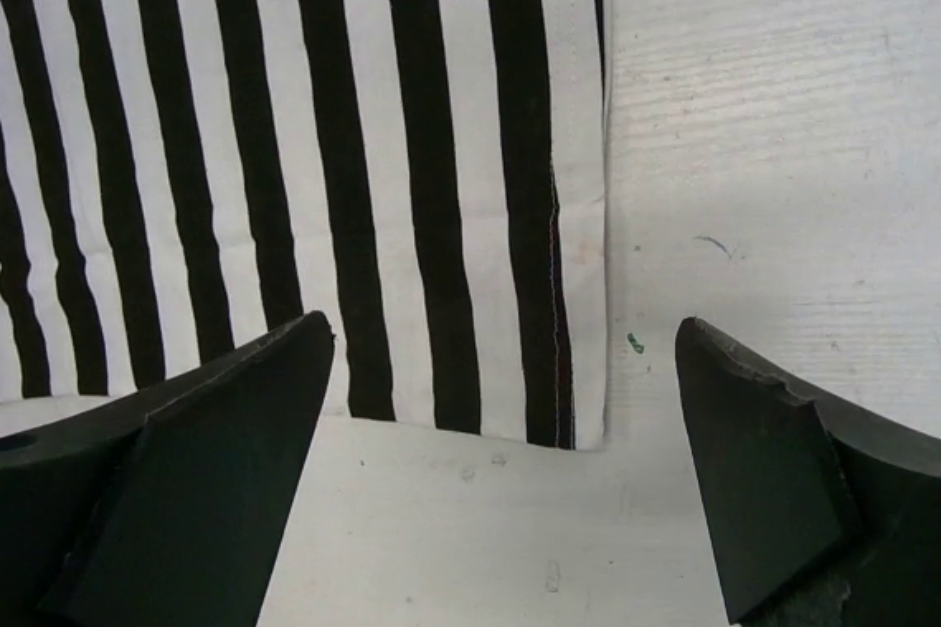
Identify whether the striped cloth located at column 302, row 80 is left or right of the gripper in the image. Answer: Left.
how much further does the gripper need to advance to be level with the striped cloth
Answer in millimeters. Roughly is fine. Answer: About 136 mm.
